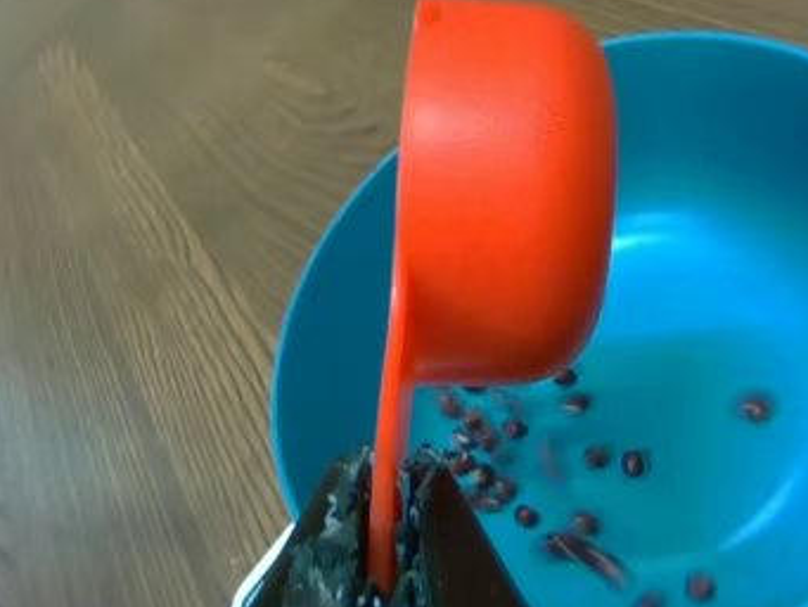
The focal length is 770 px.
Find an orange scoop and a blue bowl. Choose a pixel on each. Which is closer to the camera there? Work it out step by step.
Orange scoop: at (505, 129), depth ≈ 10.3 cm
Blue bowl: at (802, 299), depth ≈ 21.1 cm
Compare the depths: 10.3 < 21.1
Answer: orange scoop
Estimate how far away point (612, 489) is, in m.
0.215
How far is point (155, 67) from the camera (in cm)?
66.0
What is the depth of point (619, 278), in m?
0.248
